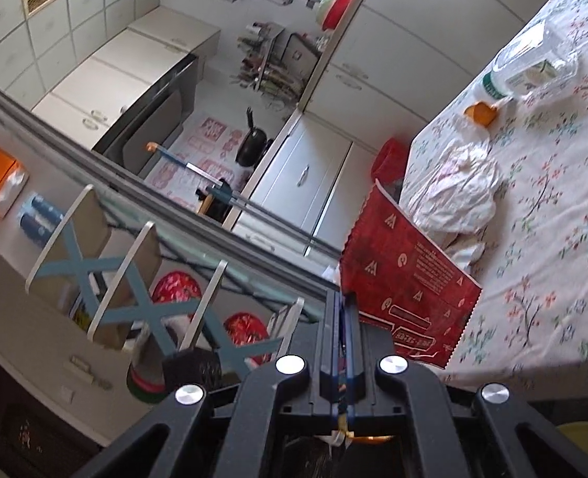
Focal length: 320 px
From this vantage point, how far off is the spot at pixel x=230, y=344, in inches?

20.7 in.

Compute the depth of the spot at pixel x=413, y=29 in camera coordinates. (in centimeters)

105.7 cm.

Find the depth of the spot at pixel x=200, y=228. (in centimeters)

78.8 cm.

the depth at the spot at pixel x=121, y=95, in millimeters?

1548 mm.

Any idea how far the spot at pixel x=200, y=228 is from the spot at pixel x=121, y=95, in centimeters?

135.1 cm.

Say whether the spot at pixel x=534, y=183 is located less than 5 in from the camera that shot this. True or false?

False.

